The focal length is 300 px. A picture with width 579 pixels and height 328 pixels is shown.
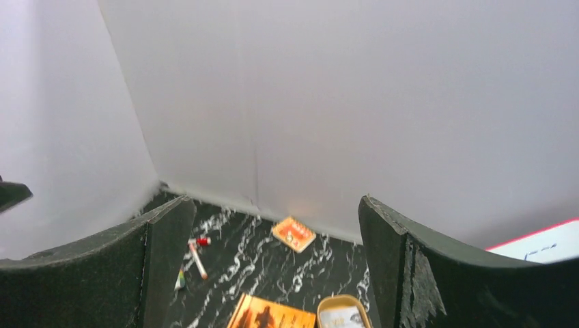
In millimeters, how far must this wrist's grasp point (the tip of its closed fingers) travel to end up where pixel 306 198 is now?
712

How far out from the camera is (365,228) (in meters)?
0.14

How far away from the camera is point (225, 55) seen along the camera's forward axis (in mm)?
710

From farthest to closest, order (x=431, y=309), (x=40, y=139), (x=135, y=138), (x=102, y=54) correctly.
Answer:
(x=135, y=138) → (x=102, y=54) → (x=40, y=139) → (x=431, y=309)

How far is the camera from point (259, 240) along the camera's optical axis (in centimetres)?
84.7

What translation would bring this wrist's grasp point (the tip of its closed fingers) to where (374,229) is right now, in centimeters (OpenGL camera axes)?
(4.3, -0.9, 2.5)

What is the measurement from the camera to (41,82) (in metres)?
0.66

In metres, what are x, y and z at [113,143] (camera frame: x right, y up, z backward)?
(-0.518, 0.070, -0.863)

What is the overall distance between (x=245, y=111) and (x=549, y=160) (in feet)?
2.20

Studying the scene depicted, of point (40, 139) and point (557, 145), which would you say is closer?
point (557, 145)

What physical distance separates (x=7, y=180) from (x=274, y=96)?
2.007 ft

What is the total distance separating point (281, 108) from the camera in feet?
2.40

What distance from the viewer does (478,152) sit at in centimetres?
61.5

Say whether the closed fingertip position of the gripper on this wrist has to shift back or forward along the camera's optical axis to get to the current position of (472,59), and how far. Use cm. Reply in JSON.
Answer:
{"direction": "forward", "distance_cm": 38.6}

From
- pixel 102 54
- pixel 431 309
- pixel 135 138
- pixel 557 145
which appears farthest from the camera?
pixel 135 138

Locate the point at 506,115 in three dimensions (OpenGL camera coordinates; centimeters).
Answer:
(41.4, 9.8, -56.1)

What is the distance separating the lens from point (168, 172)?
3.383ft

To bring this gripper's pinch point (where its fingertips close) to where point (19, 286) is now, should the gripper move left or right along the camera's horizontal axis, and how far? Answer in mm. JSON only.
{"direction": "left", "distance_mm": 40}

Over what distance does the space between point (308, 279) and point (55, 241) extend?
0.66 meters

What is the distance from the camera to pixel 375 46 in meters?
0.58

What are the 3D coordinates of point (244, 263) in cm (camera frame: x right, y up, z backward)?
(-12.0, -25.4, -78.1)

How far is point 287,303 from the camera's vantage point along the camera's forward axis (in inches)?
27.10

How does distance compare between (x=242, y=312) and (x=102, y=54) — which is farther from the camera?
(x=102, y=54)

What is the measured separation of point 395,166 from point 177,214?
0.65 m

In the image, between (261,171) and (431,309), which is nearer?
(431,309)

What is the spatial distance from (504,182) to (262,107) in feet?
1.88

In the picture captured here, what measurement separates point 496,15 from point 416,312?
58.9cm
